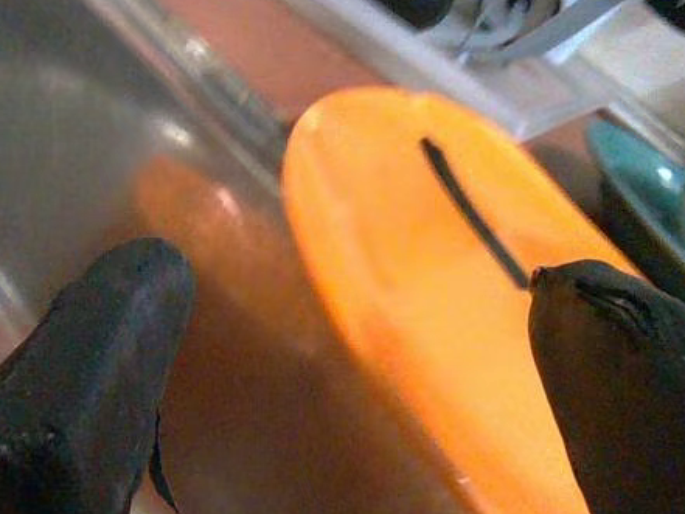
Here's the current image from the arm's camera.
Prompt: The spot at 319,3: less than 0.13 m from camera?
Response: No

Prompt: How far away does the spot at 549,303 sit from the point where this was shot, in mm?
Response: 99 mm

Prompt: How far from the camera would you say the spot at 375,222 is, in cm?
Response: 20.5 cm

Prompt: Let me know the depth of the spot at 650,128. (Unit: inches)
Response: 25.1 in

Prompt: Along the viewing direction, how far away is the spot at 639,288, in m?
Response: 0.083 m

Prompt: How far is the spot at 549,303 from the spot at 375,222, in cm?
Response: 11.0 cm

